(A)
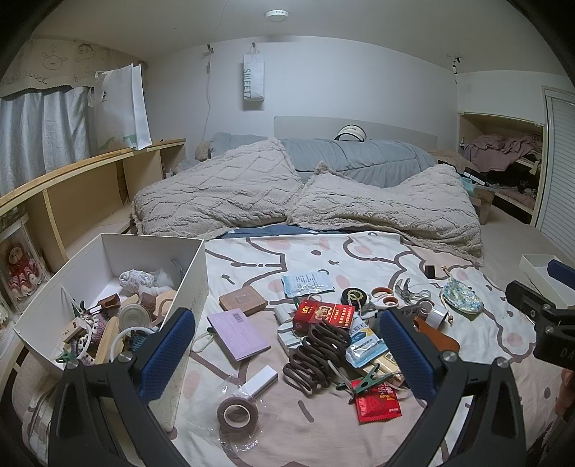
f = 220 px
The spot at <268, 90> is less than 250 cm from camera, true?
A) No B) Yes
B
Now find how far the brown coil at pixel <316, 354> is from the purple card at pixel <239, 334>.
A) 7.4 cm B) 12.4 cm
B
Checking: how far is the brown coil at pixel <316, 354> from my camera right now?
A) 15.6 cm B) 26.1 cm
B
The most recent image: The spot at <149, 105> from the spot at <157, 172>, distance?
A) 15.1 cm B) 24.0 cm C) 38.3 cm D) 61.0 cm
D
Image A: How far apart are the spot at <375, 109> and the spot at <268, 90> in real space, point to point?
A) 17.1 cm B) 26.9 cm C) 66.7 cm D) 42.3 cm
C
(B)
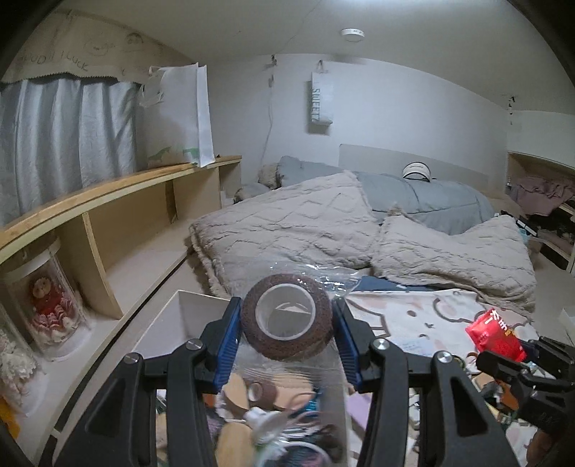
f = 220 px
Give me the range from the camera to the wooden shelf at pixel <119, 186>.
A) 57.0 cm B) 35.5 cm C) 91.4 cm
B
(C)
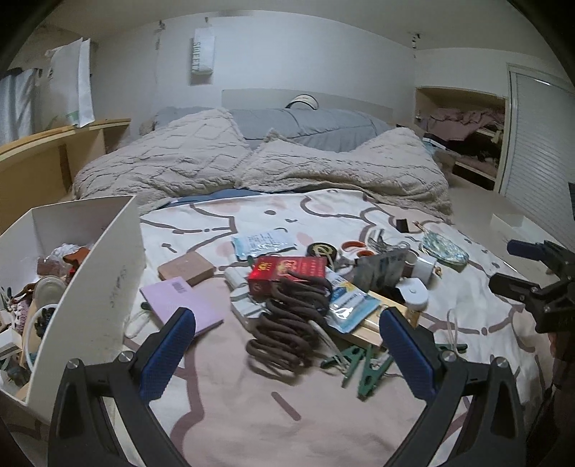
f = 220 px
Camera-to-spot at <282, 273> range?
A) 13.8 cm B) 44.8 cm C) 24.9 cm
C
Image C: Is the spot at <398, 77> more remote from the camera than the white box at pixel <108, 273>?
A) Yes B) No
A
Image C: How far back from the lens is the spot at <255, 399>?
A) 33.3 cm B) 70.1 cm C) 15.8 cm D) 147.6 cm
C
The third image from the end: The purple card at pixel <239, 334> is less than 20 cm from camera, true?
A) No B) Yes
A
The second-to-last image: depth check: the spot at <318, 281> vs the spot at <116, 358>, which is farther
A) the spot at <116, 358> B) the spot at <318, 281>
A
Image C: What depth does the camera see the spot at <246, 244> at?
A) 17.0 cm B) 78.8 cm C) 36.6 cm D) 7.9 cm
C
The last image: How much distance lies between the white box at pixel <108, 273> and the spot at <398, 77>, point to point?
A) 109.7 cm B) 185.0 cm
B
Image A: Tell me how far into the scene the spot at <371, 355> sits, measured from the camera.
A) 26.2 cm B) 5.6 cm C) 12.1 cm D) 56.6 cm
A
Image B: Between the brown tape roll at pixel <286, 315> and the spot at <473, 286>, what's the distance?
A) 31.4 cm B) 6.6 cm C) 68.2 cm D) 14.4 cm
C
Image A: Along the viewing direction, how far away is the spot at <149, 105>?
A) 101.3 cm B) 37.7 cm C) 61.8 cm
A
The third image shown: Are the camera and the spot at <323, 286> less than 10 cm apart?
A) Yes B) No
B
